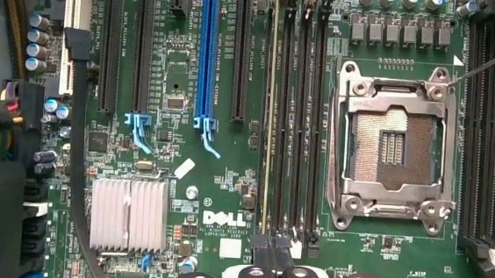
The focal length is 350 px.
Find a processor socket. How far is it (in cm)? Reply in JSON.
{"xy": [391, 136], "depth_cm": 21.0}
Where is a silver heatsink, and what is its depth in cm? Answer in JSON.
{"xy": [128, 208], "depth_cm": 20.7}
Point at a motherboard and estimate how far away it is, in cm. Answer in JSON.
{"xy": [339, 131], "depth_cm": 21.1}
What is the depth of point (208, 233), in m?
0.215
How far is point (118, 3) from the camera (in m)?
0.216
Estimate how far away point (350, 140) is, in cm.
21.0
